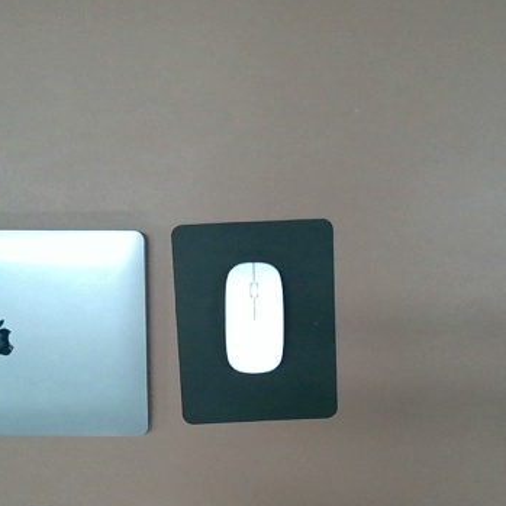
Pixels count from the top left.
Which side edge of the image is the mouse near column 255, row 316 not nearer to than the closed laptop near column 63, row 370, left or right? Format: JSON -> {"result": "left"}
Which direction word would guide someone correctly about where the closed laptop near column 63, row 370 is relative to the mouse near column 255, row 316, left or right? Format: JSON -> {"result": "left"}
